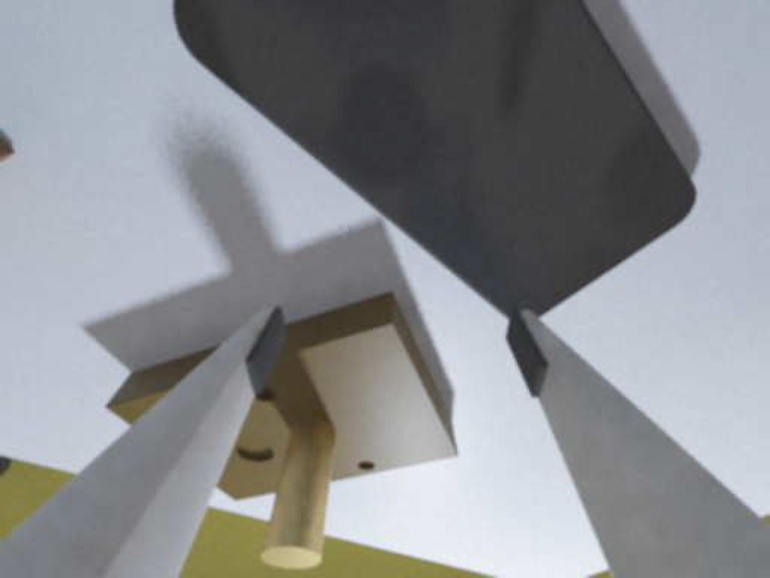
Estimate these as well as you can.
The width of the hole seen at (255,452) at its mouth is 2 centimetres.
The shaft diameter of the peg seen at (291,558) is 2 centimetres.
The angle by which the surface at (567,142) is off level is 0°.
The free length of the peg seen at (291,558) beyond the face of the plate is 5 centimetres.
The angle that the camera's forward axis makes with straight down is 35°.
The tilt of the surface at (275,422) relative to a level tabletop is 0°.
